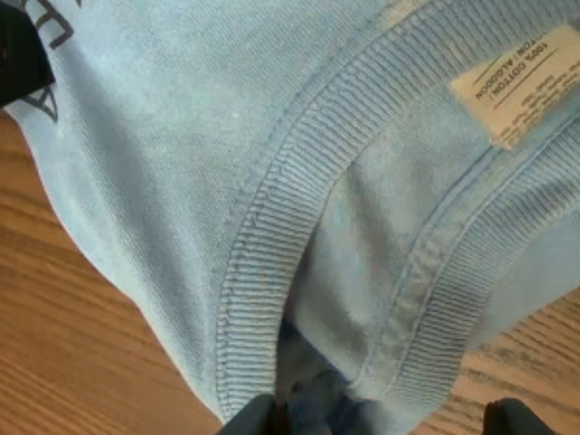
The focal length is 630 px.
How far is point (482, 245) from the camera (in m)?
0.151
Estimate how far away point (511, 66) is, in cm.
13.0
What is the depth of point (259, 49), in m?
0.141
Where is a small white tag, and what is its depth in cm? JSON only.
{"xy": [511, 89], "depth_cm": 13.2}
